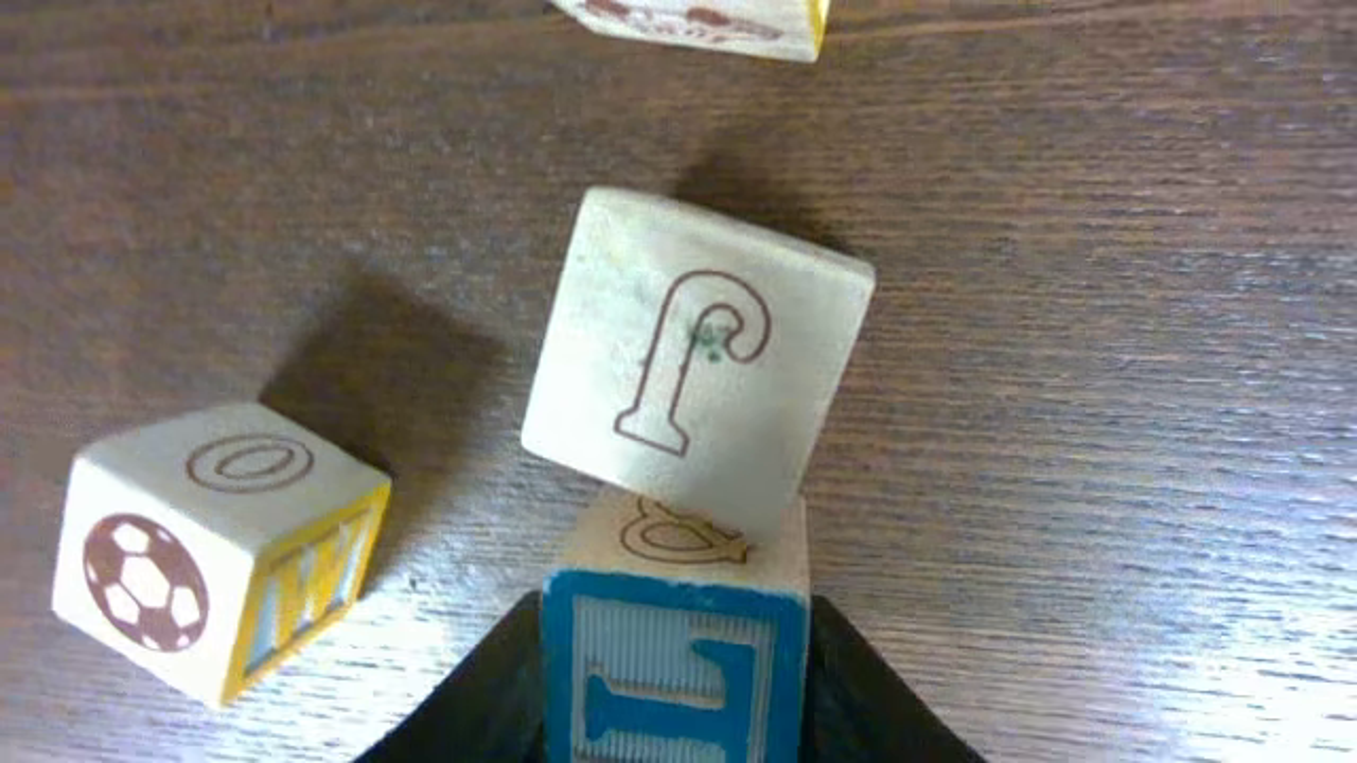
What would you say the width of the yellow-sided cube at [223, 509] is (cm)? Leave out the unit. 4.5
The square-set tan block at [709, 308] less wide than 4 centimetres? yes
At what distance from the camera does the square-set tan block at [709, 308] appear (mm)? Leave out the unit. 68
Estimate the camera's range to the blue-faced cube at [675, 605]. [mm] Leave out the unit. 70
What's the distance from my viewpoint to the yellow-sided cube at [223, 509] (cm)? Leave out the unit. 9.3
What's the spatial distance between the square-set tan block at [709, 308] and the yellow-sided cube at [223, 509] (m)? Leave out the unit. 0.074
